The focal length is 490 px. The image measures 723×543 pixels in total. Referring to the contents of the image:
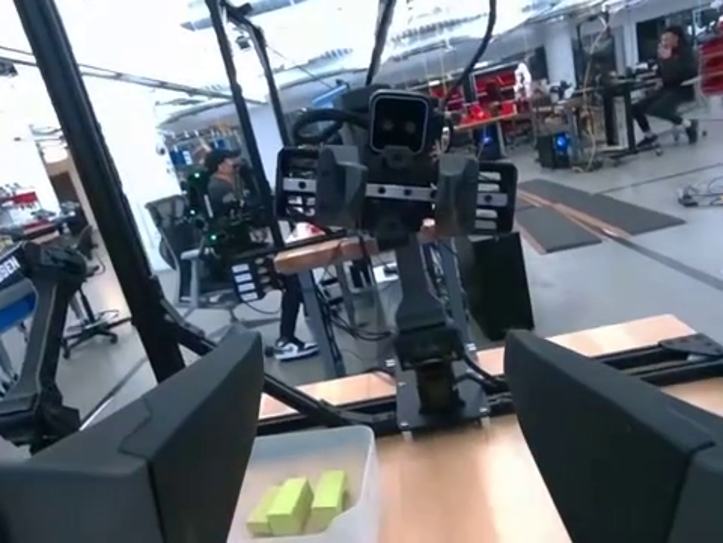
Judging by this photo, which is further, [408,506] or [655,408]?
[408,506]

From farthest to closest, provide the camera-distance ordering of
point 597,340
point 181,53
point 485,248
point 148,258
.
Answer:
point 181,53 > point 485,248 > point 597,340 > point 148,258

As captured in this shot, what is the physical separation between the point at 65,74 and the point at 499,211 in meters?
0.536

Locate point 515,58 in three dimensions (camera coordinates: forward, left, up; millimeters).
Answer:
(5399, -1720, 2382)

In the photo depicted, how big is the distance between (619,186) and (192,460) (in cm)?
556.5

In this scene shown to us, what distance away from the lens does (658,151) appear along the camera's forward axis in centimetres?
576.4

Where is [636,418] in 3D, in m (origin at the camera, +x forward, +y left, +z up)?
(0.067, -0.038, -0.020)

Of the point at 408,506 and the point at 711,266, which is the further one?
the point at 711,266

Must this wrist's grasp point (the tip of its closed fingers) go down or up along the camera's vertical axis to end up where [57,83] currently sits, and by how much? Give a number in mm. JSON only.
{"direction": "up", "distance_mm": 244}

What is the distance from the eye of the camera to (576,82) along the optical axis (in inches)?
213.31

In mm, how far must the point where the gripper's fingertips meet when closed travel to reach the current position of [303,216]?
296

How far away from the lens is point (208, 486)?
73 mm

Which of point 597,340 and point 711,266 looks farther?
point 711,266

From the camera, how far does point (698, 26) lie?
16.735 ft

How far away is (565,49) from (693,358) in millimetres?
5600

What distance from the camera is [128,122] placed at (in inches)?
186.69

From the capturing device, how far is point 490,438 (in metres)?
0.623

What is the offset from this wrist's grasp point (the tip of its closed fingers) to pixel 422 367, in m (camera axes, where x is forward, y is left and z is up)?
(0.554, -0.075, -0.113)

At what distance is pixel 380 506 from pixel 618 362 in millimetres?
392

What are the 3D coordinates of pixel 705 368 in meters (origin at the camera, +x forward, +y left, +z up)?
(0.633, -0.443, -0.125)

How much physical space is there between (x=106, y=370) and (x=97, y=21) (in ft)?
10.372

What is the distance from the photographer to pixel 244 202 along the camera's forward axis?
2500mm

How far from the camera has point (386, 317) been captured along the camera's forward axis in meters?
2.828

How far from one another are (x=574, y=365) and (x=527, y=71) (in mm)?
6059

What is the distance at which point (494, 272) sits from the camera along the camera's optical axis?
8.095 feet

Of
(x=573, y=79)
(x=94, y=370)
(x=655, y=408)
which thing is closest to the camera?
(x=655, y=408)

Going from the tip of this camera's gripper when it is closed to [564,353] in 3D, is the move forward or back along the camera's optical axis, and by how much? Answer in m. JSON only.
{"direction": "back", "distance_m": 0.019}
